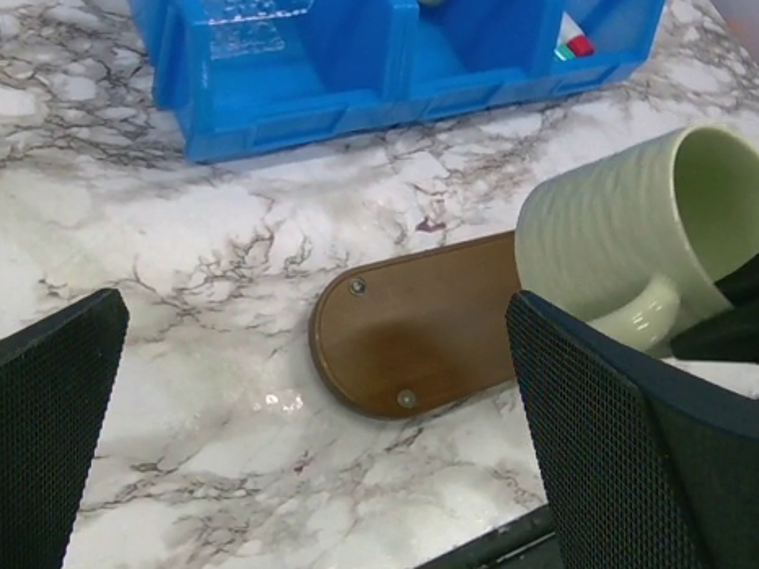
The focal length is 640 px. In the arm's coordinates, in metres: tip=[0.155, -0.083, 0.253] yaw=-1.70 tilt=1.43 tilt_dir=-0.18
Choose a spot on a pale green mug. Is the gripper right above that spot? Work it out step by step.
Pale green mug: pixel (629, 238)
Where the gripper would land: (179, 480)
Gap right in the image ≈ 0.145 m
Gap up in the image ≈ 0.067 m
Image right, in the arm's axes = (cos(yaw), sin(yaw)) = (cos(-1.70), sin(-1.70)) = (-0.129, -0.992)
Image up, in the arm's axes = (-sin(yaw), cos(yaw)) = (0.992, -0.129)
Move = gap right × image right + gap up × image up = 0.145 × (-0.129, -0.992) + 0.067 × (0.992, -0.129) = (0.048, -0.152) m
Target = tip + move = (0.155, -0.083) + (0.048, -0.152) = (0.203, -0.235) m
Distance to move = √(0.048² + (-0.152)²) = 0.159 m
Lined up (within 0.02 m)? 0.159 ≥ 0.02, so no
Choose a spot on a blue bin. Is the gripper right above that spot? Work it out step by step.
Blue bin: pixel (368, 61)
Where the gripper would land: (179, 480)
Gap right in the image ≈ 0.090 m
Gap up in the image ≈ 0.280 m
Image right, in the arm's axes = (cos(yaw), sin(yaw)) = (cos(-1.70), sin(-1.70)) = (-0.129, -0.992)
Image up, in the arm's axes = (-sin(yaw), cos(yaw)) = (0.992, -0.129)
Move = gap right × image right + gap up × image up = 0.090 × (-0.129, -0.992) + 0.280 × (0.992, -0.129) = (0.266, -0.125) m
Target = tip + move = (0.155, -0.083) + (0.266, -0.125) = (0.421, -0.208) m
Distance to move = √(0.266² + (-0.125)²) = 0.294 m
Lined up (within 0.02 m)? 0.294 ≥ 0.02, so no
